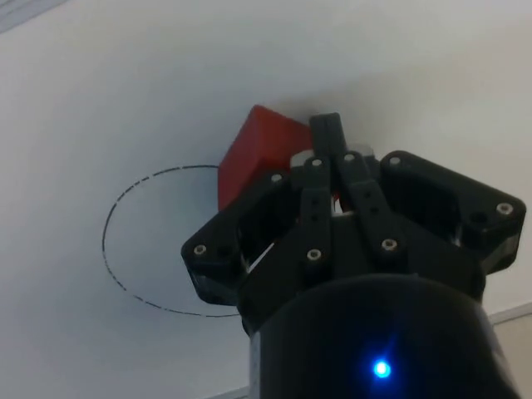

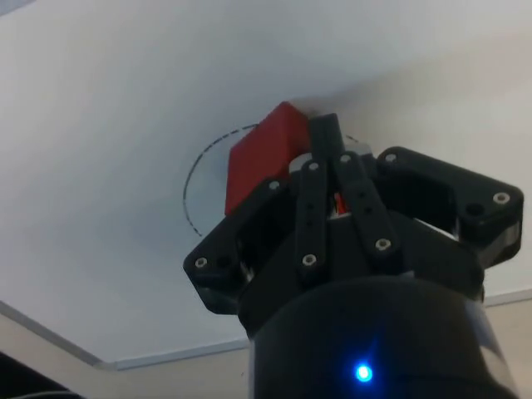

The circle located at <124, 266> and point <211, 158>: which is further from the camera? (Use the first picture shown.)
the circle located at <124, 266>
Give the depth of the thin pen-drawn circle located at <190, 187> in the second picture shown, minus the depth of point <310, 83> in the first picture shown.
55 mm
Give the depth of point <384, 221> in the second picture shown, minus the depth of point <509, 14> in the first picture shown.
-111 mm
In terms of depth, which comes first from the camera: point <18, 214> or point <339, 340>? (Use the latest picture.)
point <339, 340>
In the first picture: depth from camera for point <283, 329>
~117 mm
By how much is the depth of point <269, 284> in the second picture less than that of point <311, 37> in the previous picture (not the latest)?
107 mm
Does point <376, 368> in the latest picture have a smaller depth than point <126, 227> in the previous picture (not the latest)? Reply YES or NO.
YES
